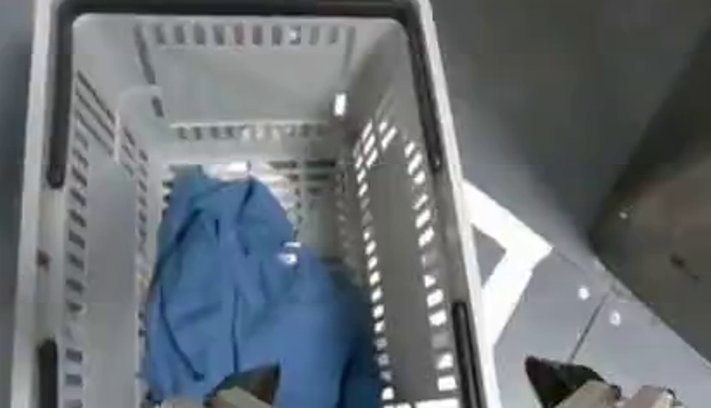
### Length of the straight line joining the surface at (659, 235) and the surface at (609, 348) in cm?
It comes to 15.0 centimetres.

### How far does the surface at (462, 324) lie from the point of view of this shot in cm?
Close to 39.2 centimetres.

### Find out if the surface at (659, 235) is farther than 130 centimetres from the camera
(yes/no)
no

### What's the camera's distance to the surface at (609, 348) in cm?
Around 63.7 centimetres.

### the surface at (230, 147) vs the surface at (201, 322), which is further away
It's the surface at (230, 147).

### What distance separates the surface at (199, 106) from the camera in cm?
Roughly 57.8 centimetres from the viewpoint.

### Let me know whether the surface at (312, 396) is farther from the camera than 95 centimetres. (yes/no)
no

### I want to know how far the surface at (462, 324) is from the surface at (201, 322). [cm]
About 25.3 centimetres, straight-line.

